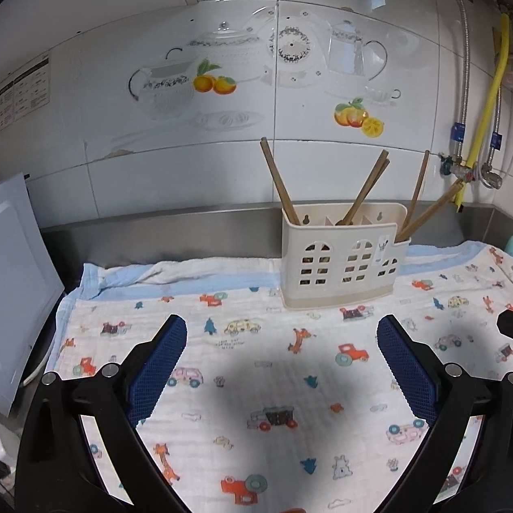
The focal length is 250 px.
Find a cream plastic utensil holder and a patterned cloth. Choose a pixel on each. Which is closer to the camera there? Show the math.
Cream plastic utensil holder: at (332, 265), depth ≈ 33.1 cm
Patterned cloth: at (280, 411), depth ≈ 23.2 cm
Depths: 23.2 < 33.1
Closer: patterned cloth
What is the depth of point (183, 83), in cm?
29.6
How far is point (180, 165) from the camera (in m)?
0.365
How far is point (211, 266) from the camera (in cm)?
41.3
